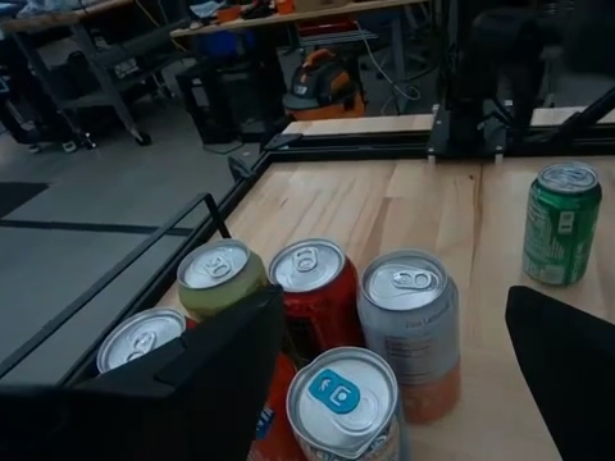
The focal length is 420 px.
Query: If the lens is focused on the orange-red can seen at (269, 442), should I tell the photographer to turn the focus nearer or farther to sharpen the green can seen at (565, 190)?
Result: Farther.
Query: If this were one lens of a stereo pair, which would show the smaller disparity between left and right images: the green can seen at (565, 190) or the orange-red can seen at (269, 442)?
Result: The green can.
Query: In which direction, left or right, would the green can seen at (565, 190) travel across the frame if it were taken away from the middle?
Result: Right.
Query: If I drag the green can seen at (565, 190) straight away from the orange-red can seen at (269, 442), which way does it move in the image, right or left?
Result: Right.
